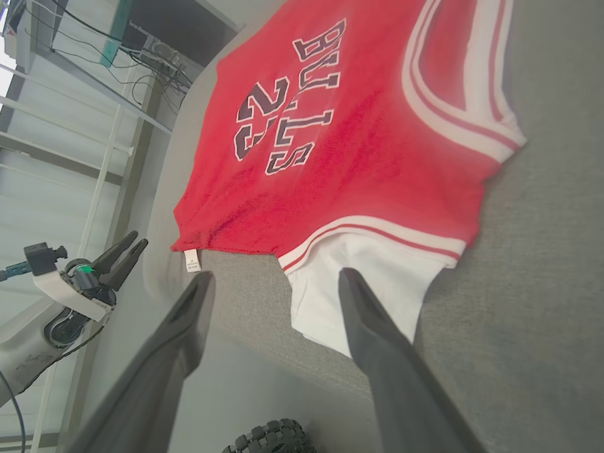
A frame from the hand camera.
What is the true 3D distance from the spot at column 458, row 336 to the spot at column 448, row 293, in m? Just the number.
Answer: 0.022
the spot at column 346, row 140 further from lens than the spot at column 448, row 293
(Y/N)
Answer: Y
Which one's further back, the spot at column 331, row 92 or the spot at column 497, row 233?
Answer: spot at column 331, row 92
